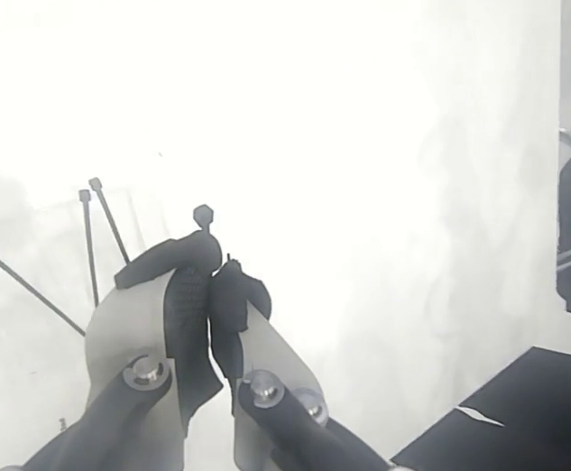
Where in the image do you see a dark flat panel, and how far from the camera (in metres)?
(568, 442), 0.598 metres

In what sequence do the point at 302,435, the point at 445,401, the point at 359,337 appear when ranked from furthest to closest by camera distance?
the point at 445,401, the point at 359,337, the point at 302,435

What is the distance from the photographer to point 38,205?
19.1 centimetres

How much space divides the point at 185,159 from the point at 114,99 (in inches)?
1.96

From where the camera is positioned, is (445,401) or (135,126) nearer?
(135,126)

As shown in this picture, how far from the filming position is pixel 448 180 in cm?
38.3

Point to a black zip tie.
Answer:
(201, 217)

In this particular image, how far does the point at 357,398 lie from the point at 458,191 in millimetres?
201

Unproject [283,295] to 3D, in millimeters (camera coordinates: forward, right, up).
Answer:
(292, -4, -46)

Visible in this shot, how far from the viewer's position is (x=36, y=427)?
0.196 m

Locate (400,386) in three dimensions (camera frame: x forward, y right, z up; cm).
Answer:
(38.2, 10.2, -14.4)

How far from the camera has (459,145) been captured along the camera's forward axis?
38.5 cm

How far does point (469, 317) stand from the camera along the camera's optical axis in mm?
430

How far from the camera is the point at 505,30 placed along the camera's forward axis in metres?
0.398

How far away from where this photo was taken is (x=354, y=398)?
0.348m

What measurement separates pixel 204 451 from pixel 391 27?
330 millimetres

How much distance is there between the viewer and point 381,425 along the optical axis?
0.373 m

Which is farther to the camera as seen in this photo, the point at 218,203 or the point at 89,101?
the point at 218,203

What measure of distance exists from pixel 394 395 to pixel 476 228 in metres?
0.173
